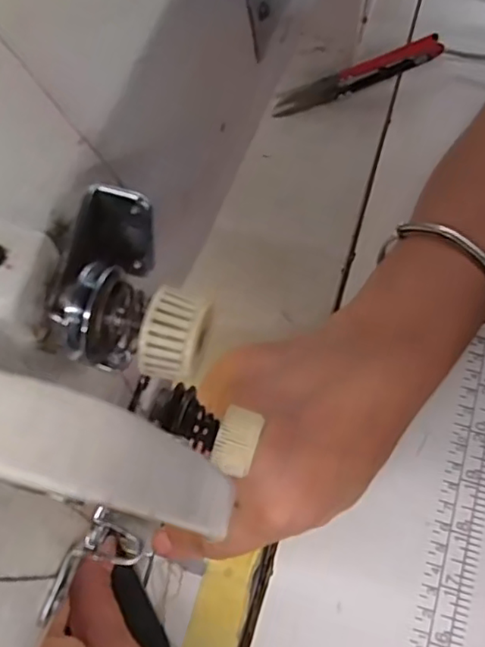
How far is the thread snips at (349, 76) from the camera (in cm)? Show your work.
Edge pixels: (272, 112), (442, 44)
Physical span: about 11.0 cm
Apparent span = sqrt((442 - 272)^2 + (112 - 44)^2) = 183 px
Focal length: about 600 px
Distance from the camera = focal length * physical span / apparent span = 600 * 11.0 / 183 = 36.1 cm
